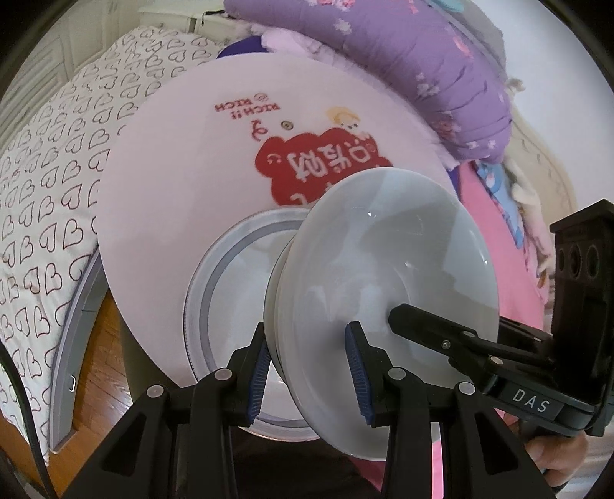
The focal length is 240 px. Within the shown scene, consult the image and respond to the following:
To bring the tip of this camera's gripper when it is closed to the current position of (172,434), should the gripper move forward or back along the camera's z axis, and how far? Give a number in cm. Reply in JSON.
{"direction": "back", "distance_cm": 7.2}

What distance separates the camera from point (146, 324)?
0.659ft

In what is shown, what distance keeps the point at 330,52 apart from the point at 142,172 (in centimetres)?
77.3

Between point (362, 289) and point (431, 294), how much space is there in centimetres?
5.7

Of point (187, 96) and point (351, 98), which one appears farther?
point (351, 98)

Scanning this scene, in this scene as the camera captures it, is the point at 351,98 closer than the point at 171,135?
No

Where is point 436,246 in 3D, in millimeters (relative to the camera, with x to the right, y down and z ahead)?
(91, -13, 158)

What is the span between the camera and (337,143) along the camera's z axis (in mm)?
391

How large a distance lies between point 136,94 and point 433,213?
3.769ft

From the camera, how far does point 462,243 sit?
150mm

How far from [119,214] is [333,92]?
0.455 metres

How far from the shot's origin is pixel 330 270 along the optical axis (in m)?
0.143

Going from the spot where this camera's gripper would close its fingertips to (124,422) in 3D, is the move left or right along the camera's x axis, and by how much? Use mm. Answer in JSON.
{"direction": "left", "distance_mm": 55}

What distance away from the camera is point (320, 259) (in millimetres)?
132

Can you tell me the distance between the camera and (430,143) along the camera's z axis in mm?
798

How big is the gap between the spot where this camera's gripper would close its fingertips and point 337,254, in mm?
47

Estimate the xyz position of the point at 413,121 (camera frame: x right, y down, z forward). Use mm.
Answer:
(401, -533, 755)

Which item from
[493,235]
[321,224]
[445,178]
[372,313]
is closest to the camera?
[321,224]

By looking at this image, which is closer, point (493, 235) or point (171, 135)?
point (171, 135)

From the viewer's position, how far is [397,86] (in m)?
0.631

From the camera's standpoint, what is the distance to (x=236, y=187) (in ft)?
0.872

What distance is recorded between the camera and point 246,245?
22.0 cm

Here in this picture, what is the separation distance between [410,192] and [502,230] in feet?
4.539

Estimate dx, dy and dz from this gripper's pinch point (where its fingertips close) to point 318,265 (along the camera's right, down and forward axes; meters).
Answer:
(0.007, -0.034, 0.001)

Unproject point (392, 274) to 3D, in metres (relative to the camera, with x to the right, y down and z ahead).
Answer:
(0.060, 0.006, 0.167)

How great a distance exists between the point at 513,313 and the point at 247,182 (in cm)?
145.7

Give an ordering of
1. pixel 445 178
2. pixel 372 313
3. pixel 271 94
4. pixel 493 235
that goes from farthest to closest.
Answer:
pixel 493 235, pixel 445 178, pixel 271 94, pixel 372 313
